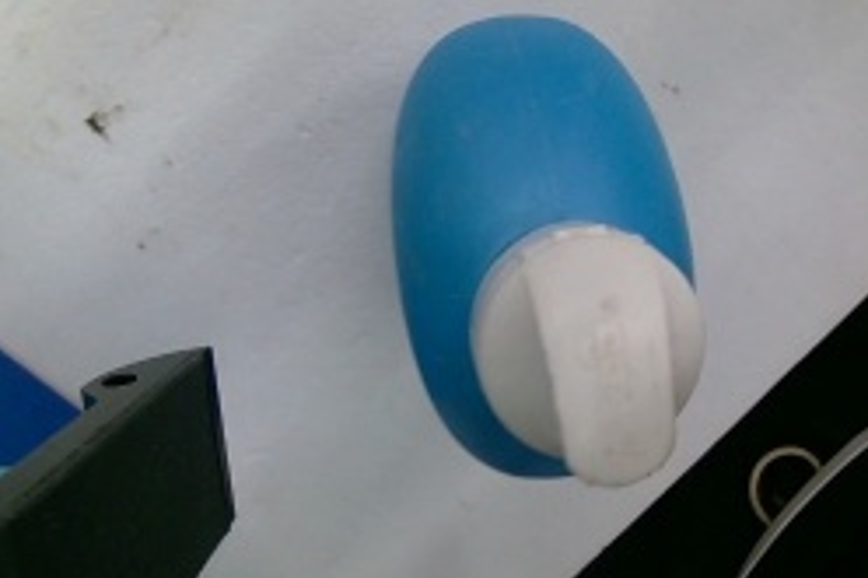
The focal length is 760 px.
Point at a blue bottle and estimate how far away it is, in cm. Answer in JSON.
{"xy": [540, 229], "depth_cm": 11.4}
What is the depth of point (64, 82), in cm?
25.4
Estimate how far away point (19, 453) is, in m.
0.244
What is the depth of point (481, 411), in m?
0.127
